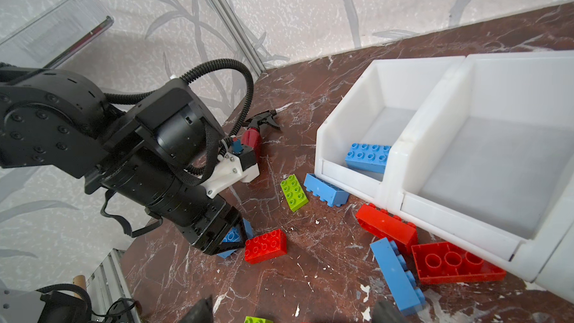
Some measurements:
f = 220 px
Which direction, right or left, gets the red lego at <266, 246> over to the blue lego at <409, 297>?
right
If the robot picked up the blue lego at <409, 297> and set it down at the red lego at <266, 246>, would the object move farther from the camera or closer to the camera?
farther
